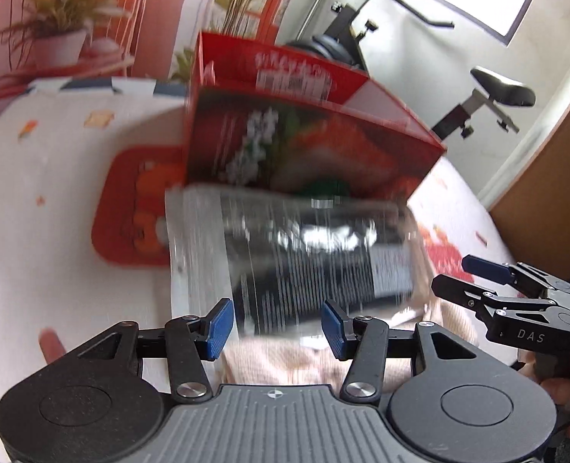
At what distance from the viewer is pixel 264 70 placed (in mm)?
399

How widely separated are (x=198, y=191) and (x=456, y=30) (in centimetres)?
127.4

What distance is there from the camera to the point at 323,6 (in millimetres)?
1134

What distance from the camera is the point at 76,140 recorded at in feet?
0.927

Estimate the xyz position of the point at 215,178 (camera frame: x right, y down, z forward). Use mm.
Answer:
(-68, -53, 275)

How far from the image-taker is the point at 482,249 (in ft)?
1.481

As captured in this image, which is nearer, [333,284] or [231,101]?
[231,101]

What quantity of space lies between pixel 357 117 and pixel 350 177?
0.078 m

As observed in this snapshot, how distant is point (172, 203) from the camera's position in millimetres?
241

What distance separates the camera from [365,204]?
29.8cm

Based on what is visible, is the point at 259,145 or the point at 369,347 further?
the point at 259,145

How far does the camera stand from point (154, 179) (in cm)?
28.8

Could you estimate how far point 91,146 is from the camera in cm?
28.6

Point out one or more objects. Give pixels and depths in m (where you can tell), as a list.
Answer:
- clear bag (304, 254)
- pink cloth (281, 362): 0.187 m

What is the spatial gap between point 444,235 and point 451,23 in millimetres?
971

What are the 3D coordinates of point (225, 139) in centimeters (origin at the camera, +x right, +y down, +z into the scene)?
(-5.3, -8.2, 24.2)

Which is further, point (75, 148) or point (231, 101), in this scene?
point (75, 148)

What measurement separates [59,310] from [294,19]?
60.24 inches
